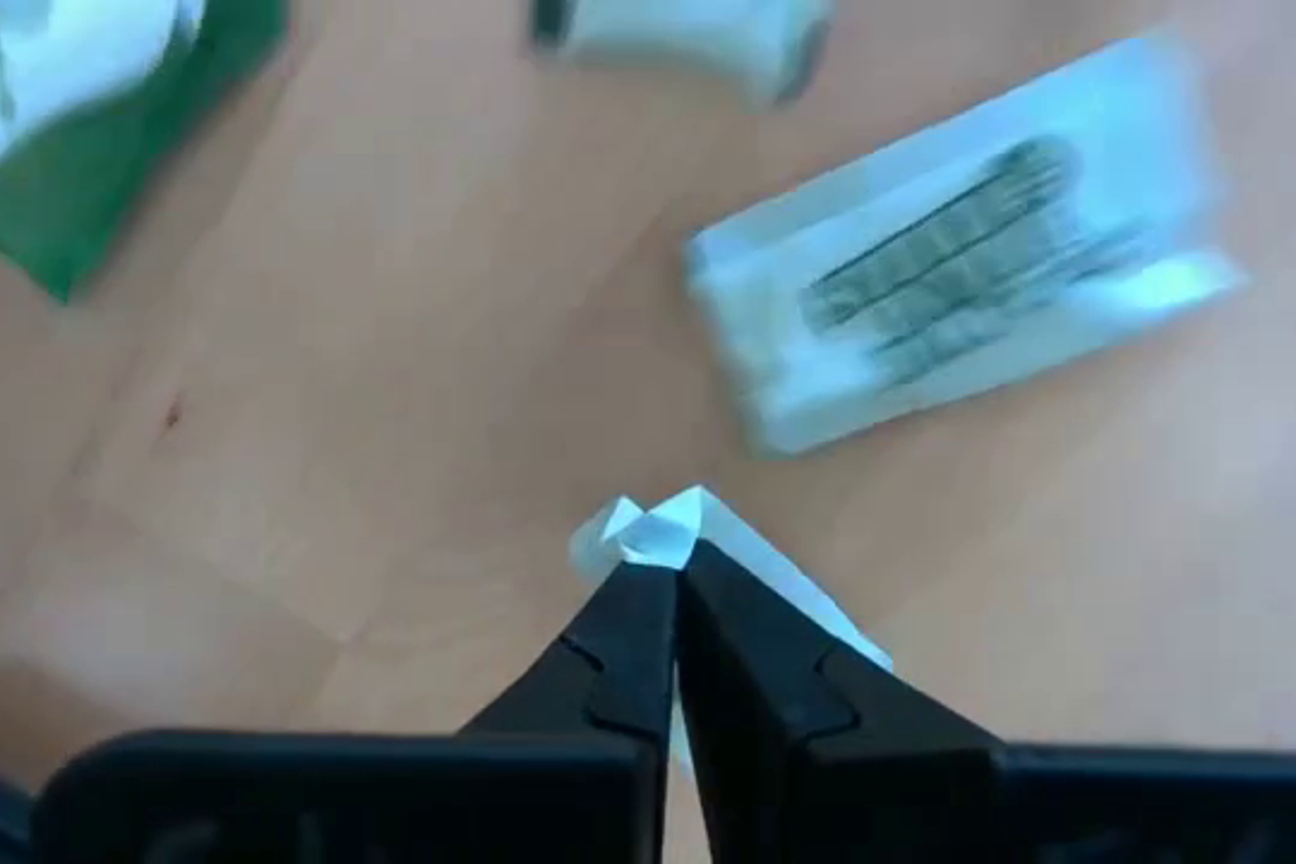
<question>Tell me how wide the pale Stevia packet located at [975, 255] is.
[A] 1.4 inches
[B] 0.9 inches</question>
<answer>[A]</answer>
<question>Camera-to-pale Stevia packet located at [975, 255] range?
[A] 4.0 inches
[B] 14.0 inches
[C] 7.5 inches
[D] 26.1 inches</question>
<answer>[A]</answer>
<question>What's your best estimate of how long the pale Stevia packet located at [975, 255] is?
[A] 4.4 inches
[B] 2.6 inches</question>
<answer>[B]</answer>
